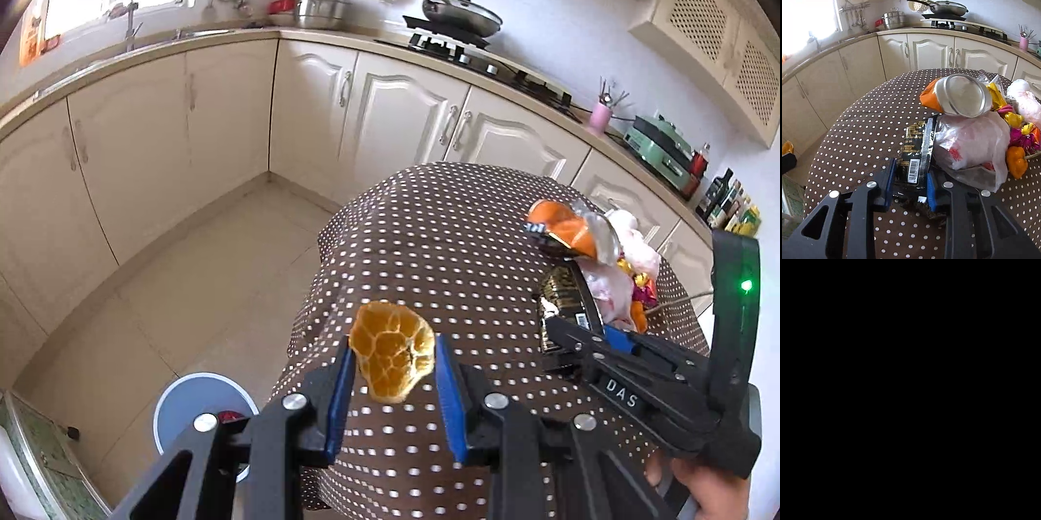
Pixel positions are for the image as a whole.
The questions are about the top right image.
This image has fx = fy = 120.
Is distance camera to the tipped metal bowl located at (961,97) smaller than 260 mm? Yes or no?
yes
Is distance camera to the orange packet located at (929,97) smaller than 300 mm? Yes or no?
yes
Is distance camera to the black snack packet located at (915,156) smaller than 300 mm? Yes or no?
yes
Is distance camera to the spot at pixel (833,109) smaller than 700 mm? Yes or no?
no
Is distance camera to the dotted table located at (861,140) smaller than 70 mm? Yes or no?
no
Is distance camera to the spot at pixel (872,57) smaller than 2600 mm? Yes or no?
yes
